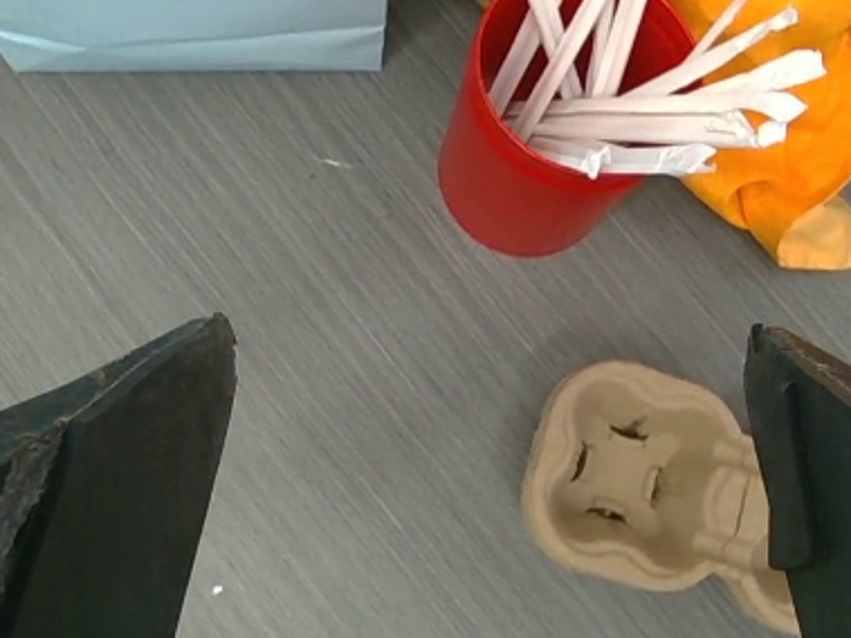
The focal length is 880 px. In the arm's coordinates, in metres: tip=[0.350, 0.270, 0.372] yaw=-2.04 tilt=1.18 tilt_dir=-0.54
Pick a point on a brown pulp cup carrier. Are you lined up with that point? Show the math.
Brown pulp cup carrier: at (645, 497)
Where the gripper would land if it went straight down: (381, 458)
Offset right in the picture ≈ 0.141 m
Offset up in the picture ≈ -0.019 m
Picture right, in the arm's axes = (cos(yaw), sin(yaw)) = (cos(-2.04), sin(-2.04)) = (-0.452, -0.892)
Picture up, in the arm's axes = (-sin(yaw), cos(yaw)) = (0.892, -0.452)
Move = offset right · picture right + offset up · picture up = 0.141 · (-0.452, -0.892) + (-0.019) · (0.892, -0.452) = (-0.081, -0.117) m
Goal = tip + move = (0.350, 0.270) + (-0.081, -0.117) = (0.269, 0.153) m
Distance to move = √((-0.081)² + (-0.117)²) = 0.142 m
Lined up (within 0.02 m)? 0.142 ≥ 0.02, so no
